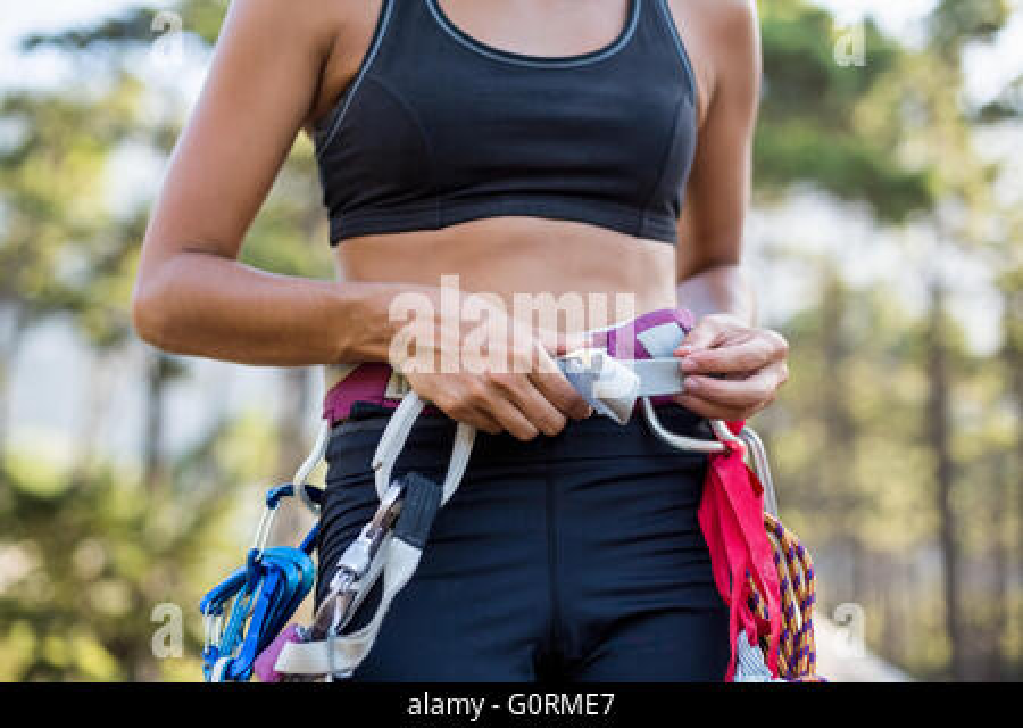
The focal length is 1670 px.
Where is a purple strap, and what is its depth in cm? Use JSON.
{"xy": [378, 374], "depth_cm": 139.2}
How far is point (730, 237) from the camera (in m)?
1.72
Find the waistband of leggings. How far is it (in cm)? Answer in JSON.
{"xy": [505, 447], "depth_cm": 135.5}
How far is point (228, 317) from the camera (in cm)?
137.7
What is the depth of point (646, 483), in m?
1.38
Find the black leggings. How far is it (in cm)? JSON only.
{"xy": [544, 558], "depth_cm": 132.8}
